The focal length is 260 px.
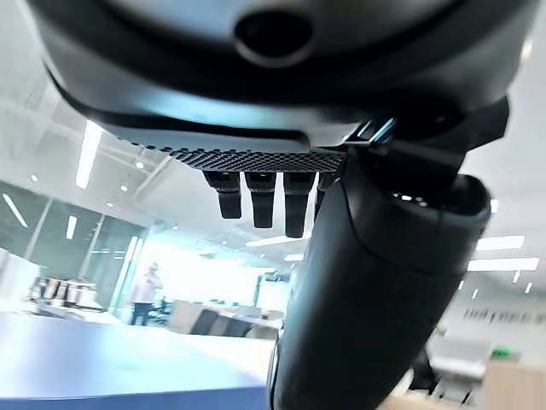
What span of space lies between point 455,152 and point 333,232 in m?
0.032

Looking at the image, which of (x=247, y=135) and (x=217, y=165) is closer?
(x=247, y=135)

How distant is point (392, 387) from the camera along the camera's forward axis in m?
0.074

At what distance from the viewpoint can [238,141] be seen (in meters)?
0.066

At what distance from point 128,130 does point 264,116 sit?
31 millimetres

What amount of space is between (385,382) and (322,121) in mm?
71

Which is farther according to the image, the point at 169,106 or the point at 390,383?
the point at 390,383

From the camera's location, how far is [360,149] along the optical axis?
65mm

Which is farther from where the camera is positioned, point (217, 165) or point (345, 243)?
point (217, 165)

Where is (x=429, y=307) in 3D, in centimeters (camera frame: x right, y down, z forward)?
(3.4, 2.2, 6.1)

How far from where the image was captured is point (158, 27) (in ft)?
0.129

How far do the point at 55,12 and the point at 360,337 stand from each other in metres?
0.086

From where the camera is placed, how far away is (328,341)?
0.226 feet

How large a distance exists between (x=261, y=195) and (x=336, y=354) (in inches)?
4.22

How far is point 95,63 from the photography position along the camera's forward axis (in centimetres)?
4.3

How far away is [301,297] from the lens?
74 mm

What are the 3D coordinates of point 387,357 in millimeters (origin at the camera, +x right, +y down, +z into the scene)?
(27, 37, 67)

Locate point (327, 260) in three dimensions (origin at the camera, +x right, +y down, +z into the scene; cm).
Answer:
(1.1, 1.2, 6.5)

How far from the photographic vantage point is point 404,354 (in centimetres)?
6.7

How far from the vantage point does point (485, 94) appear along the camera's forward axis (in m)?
0.050

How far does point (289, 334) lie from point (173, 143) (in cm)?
6.3
